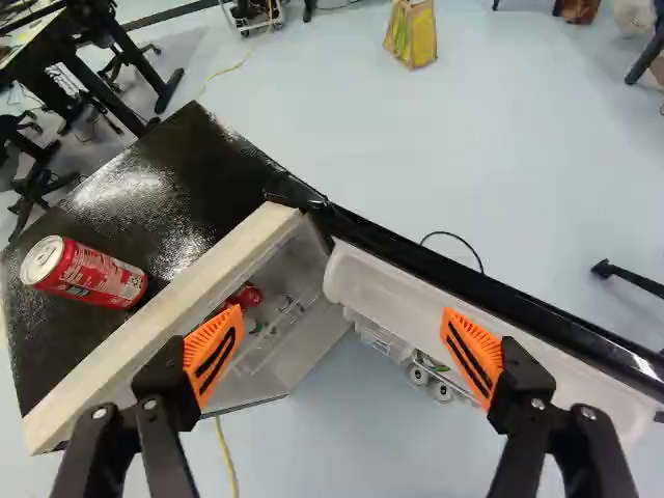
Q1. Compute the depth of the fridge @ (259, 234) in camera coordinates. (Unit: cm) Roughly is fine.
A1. 34 centimeters

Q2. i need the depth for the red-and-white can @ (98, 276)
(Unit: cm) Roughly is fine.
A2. 27 centimeters

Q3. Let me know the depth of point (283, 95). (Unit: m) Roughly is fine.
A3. 1.82 meters

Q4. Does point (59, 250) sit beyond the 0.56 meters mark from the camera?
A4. no

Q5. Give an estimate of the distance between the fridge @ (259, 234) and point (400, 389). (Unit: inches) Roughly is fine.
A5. 34 inches

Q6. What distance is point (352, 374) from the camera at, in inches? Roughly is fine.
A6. 38 inches

